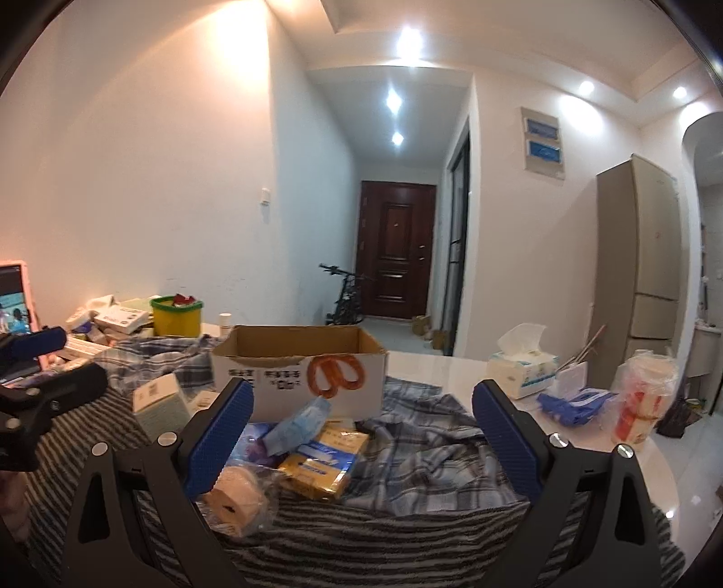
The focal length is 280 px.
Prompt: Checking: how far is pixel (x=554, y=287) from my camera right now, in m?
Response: 1.478 m or so.

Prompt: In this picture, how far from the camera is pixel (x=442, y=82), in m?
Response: Looks like 1.582 m.

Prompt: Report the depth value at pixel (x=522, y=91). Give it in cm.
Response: 129.8 cm, roughly.

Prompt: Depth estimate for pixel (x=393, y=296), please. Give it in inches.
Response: Roughly 171.2 in.

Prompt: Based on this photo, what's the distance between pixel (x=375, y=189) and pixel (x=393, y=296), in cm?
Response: 173.6 cm

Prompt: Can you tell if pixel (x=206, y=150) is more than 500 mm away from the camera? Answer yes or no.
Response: yes

